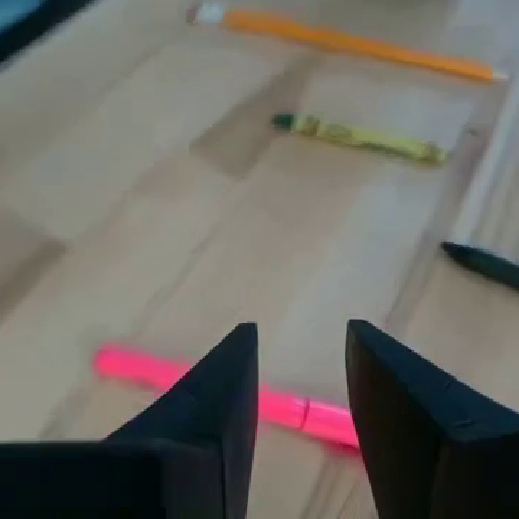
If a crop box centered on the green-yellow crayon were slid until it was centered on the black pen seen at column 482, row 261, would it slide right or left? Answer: right
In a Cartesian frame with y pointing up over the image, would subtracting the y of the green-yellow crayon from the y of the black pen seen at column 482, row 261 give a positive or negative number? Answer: negative
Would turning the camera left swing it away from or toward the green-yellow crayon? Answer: away from
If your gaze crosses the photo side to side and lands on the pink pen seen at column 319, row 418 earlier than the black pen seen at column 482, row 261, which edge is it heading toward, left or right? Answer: right
